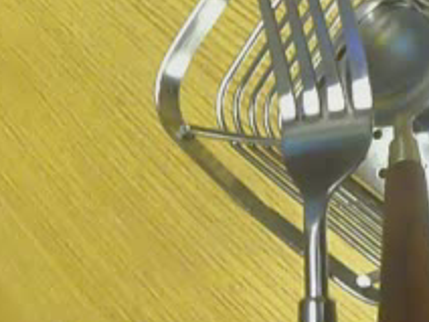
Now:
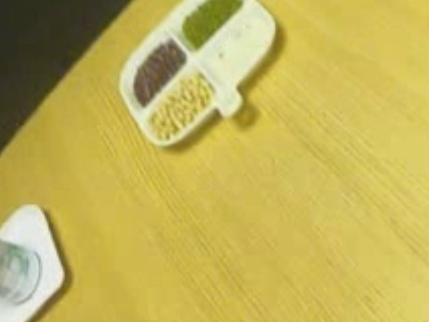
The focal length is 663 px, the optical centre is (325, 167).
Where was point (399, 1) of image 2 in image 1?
out of view
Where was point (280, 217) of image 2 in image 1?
[27, 25]
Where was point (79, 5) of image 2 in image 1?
out of view
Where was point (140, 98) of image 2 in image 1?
out of view
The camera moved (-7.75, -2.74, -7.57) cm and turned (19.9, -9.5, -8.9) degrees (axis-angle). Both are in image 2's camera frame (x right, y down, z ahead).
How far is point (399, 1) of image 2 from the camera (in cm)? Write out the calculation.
Match in image 1: out of view, so can't triangulate
Depth by eye ~ 53.9 cm
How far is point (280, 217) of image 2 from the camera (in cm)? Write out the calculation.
Match in image 1: (27, 25)
Lens distortion: too large to triangulate
Depth by eye ~ 48.7 cm
